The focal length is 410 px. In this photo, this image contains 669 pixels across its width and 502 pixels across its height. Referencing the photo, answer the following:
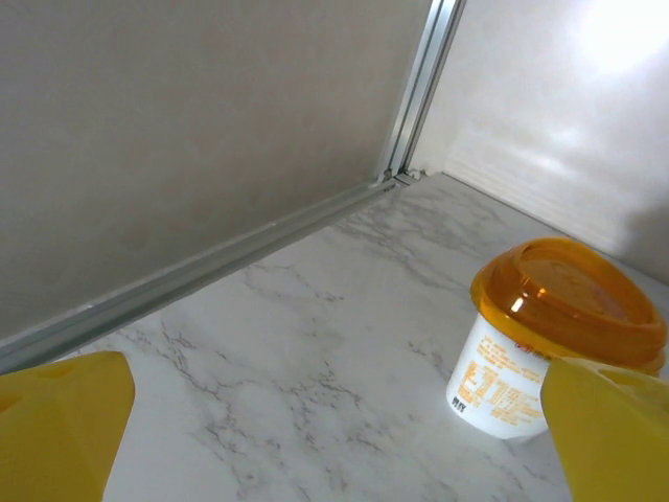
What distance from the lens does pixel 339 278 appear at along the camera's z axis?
1.172 ft

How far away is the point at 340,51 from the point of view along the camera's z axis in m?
0.420

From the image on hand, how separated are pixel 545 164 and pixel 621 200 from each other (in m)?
0.095

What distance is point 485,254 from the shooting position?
0.441 meters

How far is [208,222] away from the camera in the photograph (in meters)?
0.391

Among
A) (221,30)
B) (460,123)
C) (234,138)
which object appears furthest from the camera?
(460,123)

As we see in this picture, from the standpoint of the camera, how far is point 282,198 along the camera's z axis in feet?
1.531

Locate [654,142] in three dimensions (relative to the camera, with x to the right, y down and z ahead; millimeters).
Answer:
(351, -116, 442)

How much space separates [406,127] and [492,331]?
43.4cm

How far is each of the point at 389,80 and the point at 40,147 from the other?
15.97 inches

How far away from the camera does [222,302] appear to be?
1.006 feet

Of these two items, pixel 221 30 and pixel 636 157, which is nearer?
pixel 221 30

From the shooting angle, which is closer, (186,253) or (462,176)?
(186,253)

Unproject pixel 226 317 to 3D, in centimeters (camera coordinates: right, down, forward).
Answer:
(-7.7, 4.9, 29.6)

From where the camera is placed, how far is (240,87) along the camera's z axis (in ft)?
1.119

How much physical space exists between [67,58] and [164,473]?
0.235m

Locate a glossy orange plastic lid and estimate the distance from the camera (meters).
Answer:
(570, 298), 0.204 meters

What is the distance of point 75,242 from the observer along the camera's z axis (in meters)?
0.293
